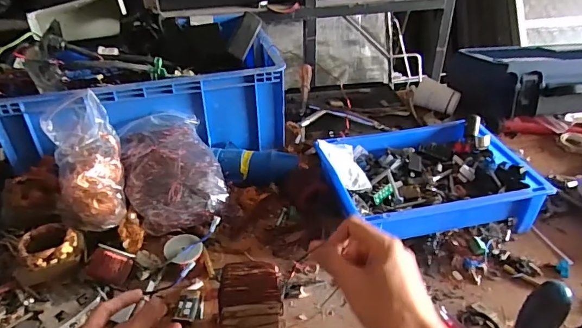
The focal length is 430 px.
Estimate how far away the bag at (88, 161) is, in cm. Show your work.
Endpoints: (71, 95), (101, 231)
Real size ≈ 20.9 cm
Apparent size = sqrt((101 - 71)^2 + (231 - 95)^2) = 139 px
Depth = focal length * real size / apparent size = 430 * 20.9 / 139 = 64.7 cm
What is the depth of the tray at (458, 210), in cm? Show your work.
Endpoints: (330, 186), (541, 175)
Real size ≈ 34.7 cm
Apparent size = sqrt((541 - 330)^2 + (186 - 175)^2) = 211 px
Depth = focal length * real size / apparent size = 430 * 34.7 / 211 = 70.7 cm
